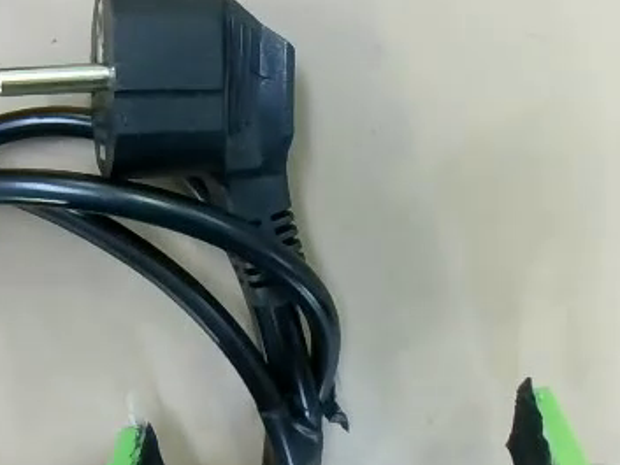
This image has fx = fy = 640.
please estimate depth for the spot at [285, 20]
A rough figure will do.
Maybe 13 cm.
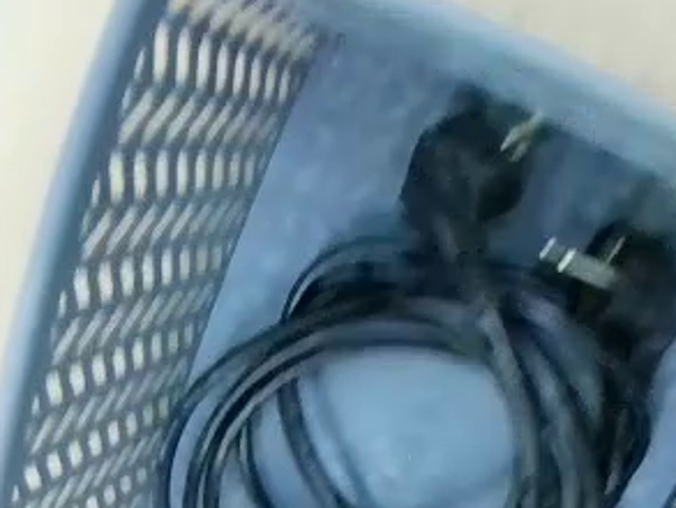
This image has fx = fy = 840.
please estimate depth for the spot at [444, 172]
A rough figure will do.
Maybe 27 cm.
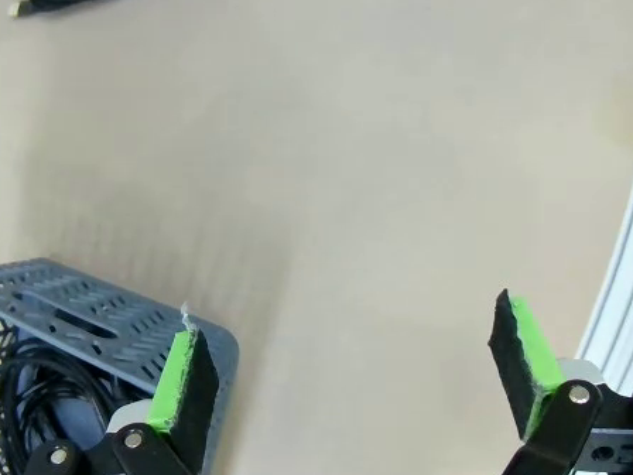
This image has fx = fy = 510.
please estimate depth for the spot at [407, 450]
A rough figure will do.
Maybe 37 cm.
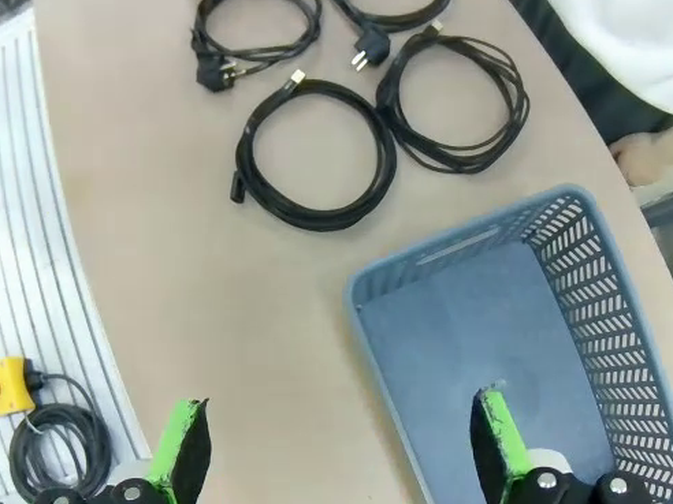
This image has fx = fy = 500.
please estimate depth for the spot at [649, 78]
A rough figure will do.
Maybe 49 cm.
